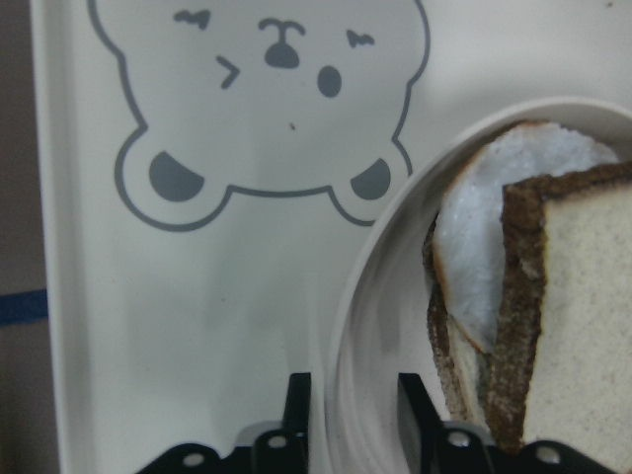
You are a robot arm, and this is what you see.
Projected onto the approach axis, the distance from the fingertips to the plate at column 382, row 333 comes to 1.7 cm.
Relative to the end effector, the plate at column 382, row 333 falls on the right.
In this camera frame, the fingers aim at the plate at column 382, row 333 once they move up.
